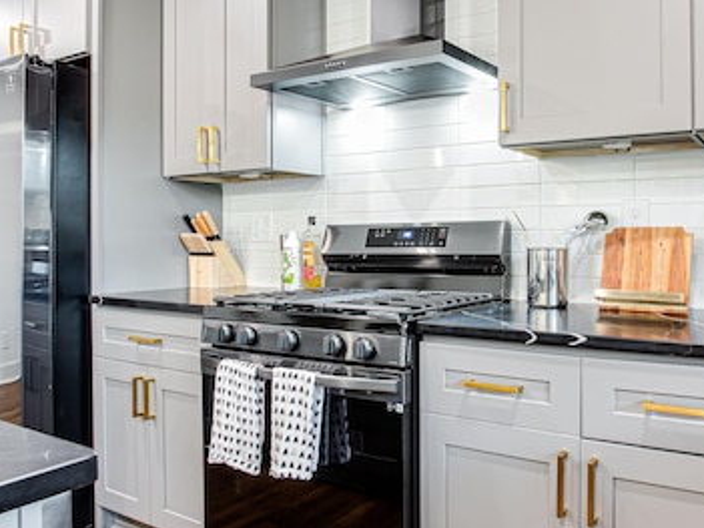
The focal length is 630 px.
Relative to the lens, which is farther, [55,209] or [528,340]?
[55,209]

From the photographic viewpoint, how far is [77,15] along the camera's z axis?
9.37 feet

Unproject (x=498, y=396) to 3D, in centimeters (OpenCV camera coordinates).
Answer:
(38, 34, 159)

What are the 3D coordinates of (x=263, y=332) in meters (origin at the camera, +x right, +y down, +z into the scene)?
(-0.26, 0.21, 2.02)

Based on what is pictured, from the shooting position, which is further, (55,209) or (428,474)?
(55,209)

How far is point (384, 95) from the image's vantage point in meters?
2.49

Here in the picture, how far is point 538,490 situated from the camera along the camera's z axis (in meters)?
1.53

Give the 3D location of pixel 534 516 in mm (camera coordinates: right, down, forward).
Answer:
(459, 631, 1540)

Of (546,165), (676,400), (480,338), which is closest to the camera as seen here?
(676,400)

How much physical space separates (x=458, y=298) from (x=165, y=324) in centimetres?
111

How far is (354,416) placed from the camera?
181cm

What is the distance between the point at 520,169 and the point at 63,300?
187 cm

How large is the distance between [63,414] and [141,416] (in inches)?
14.2

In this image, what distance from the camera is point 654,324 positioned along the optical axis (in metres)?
1.59

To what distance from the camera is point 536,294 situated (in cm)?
199

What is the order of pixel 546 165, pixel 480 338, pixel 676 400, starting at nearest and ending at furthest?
1. pixel 676 400
2. pixel 480 338
3. pixel 546 165

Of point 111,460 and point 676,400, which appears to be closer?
point 676,400

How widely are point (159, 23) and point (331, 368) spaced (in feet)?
6.51

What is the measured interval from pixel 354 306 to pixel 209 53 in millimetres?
1546

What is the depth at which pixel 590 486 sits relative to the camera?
143cm

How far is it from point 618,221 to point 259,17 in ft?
5.43

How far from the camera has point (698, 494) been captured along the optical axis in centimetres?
129

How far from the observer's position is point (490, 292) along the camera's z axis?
2.21 m
